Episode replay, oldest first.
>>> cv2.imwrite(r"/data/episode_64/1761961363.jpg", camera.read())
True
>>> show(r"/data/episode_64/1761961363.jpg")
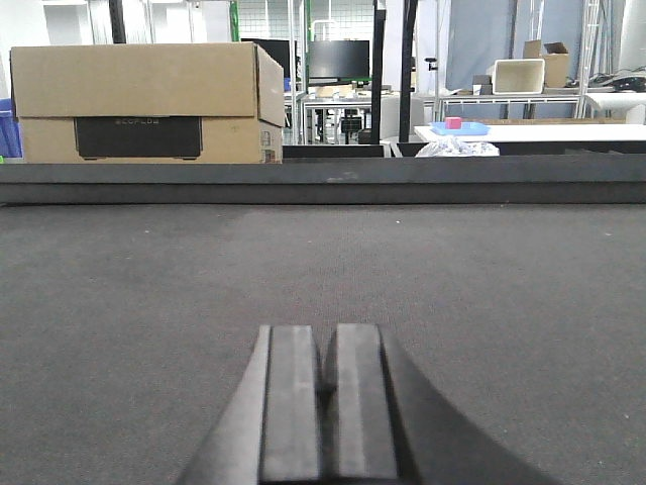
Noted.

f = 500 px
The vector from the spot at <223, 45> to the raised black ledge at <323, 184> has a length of 11.8 in.
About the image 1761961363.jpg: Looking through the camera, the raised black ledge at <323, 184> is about 36.2 in away.
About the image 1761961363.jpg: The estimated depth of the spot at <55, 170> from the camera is 37.1 in.
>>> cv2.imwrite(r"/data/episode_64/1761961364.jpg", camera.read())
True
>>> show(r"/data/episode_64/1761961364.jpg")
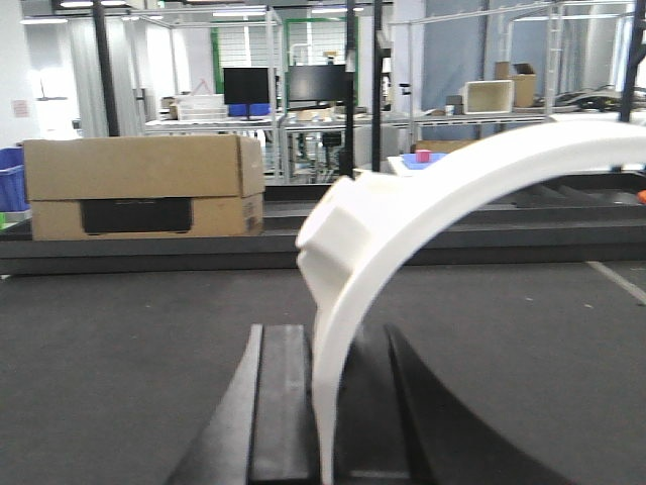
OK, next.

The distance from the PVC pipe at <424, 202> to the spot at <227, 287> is 36.8 in.
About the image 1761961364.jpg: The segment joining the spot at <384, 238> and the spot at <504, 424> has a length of 23.0 in.
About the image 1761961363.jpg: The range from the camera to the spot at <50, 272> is 25.2 in.
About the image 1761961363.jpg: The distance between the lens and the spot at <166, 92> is 36.2 in.
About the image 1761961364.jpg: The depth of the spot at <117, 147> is 40.6 in.
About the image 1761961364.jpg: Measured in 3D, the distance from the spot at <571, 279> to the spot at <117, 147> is 36.4 in.
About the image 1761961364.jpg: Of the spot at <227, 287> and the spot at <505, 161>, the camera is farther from the spot at <227, 287>.
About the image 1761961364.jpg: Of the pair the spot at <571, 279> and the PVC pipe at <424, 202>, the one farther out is the spot at <571, 279>.
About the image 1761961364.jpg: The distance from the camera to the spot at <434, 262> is 41.1 in.
